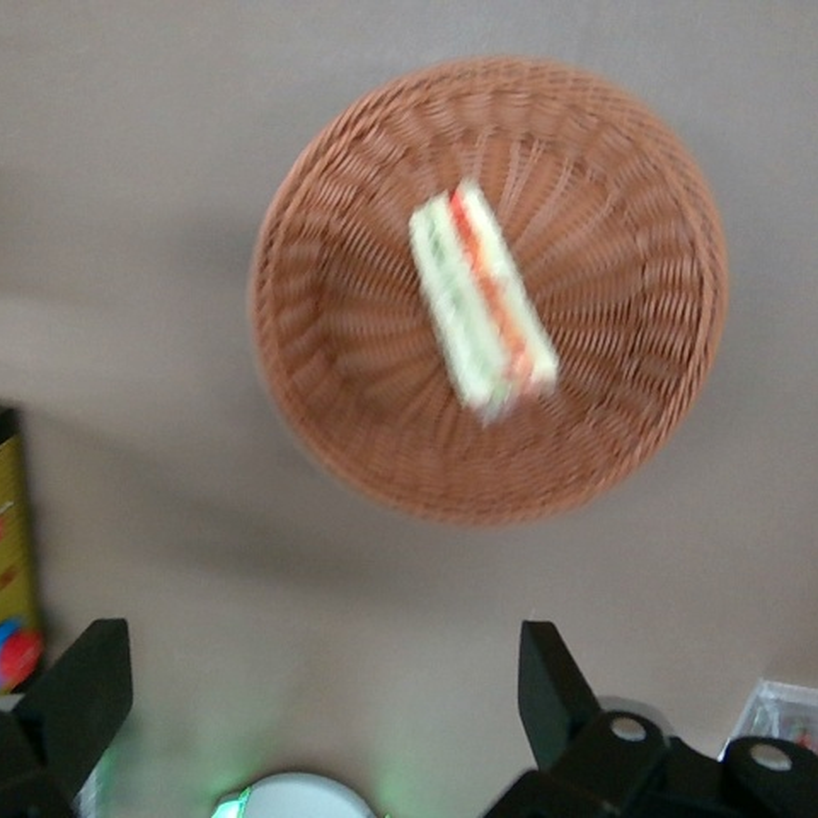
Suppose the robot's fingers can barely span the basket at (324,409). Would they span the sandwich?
yes
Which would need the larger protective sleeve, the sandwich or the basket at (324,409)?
the basket
